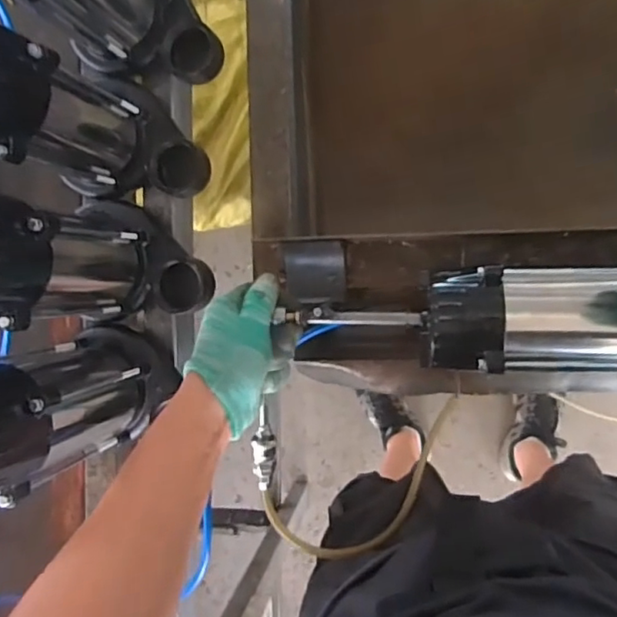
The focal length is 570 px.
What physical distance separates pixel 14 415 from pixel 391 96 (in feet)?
2.06

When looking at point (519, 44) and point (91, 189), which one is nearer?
point (91, 189)

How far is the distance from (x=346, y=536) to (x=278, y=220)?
1.256 feet

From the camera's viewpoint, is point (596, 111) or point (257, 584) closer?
point (596, 111)

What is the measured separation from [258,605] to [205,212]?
806 millimetres

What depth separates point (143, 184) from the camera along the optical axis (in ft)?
1.90

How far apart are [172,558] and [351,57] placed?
2.155 ft

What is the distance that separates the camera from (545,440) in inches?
46.81

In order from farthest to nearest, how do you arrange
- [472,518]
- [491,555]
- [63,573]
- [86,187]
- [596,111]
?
[596,111] → [86,187] → [472,518] → [491,555] → [63,573]

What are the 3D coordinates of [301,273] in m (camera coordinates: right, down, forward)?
(-0.006, -0.036, 0.554)

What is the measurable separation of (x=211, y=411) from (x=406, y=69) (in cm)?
57.5

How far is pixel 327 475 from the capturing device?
1.36 meters

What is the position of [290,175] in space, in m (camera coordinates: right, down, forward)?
(-0.017, -0.136, 0.567)

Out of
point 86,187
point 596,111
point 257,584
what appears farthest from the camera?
point 257,584

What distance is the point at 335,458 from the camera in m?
1.36

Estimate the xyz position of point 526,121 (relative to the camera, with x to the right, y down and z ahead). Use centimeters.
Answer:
(30.1, -25.9, 75.6)

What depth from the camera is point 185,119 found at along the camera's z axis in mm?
615

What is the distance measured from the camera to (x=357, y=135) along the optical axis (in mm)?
807

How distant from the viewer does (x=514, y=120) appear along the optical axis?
762mm

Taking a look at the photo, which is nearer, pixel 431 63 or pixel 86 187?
pixel 86 187

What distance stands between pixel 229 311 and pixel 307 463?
97.6 cm

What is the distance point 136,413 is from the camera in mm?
564

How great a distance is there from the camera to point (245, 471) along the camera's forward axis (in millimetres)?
1372
